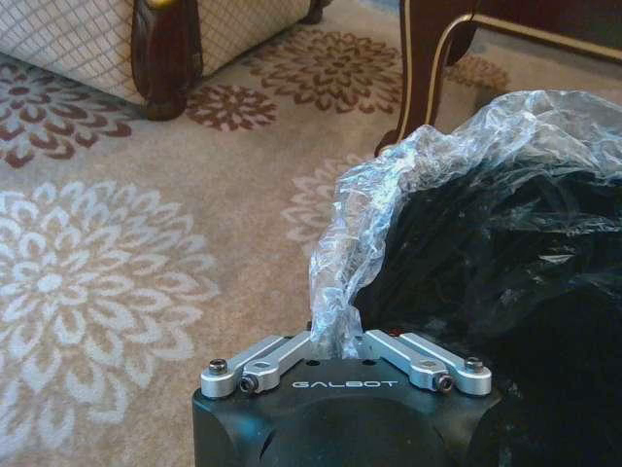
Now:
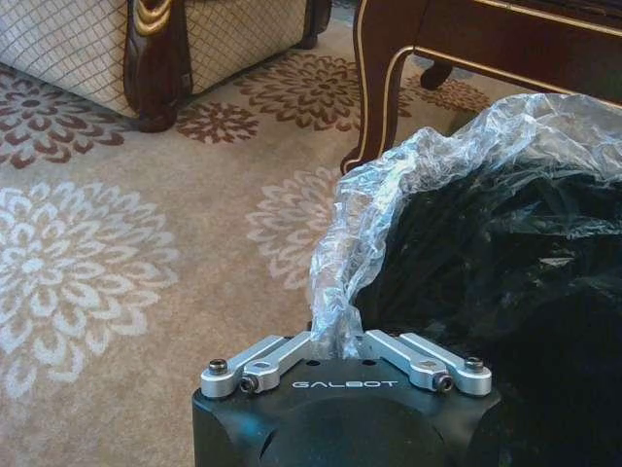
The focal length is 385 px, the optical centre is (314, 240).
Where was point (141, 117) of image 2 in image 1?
[150, 103]
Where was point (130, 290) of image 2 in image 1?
[167, 306]
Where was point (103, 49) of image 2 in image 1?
[107, 25]
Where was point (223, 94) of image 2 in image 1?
[232, 76]
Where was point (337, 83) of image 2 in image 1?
[351, 60]
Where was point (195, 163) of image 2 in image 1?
[216, 155]
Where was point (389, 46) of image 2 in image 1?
[442, 16]
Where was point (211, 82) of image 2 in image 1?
[221, 62]
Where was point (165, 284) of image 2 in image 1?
[206, 297]
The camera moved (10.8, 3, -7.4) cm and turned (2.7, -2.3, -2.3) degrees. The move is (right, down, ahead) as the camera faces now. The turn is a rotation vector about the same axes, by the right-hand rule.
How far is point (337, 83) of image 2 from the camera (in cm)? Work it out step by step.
Same point in image 1: (351, 60)
Lens distortion: small
Without the rotation = (351, 60) rotated by (-2.7, 2.3, 2.3) degrees = (372, 83)
Disparity in x = 372 - 337 = 35 px
Pixels from centre = 372 - 314 = 58 px
Depth = (focal length * move right - pixels from centre * move ahead) / disparity = (385 * 10.8 - 58 * (-7.4)) / 35 = (4158 - (-429.2)) / 35 = 4587.2 / 35 = 131.1 cm
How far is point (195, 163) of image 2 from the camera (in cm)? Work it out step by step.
Same point in image 1: (216, 155)
Lens distortion: small
Without the rotation = (216, 155) rotated by (-2.7, 2.3, 2.3) degrees = (236, 171)
Disparity in x = 236 - 195 = 41 px
Pixels from centre = 236 - 314 = -78 px
Depth = (focal length * move right - pixels from centre * move ahead) / disparity = (385 * 10.8 - (-78) * (-7.4)) / 41 = (4158 - 577.2) / 41 = 3580.8 / 41 = 87.3 cm
